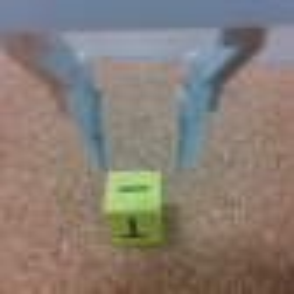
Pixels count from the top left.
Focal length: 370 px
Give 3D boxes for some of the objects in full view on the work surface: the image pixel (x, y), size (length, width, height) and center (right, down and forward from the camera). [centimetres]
yellow-green cube: [131, 201], [3.5, 3.3, 3.7], [-0.8, 4.1, 24.1] cm

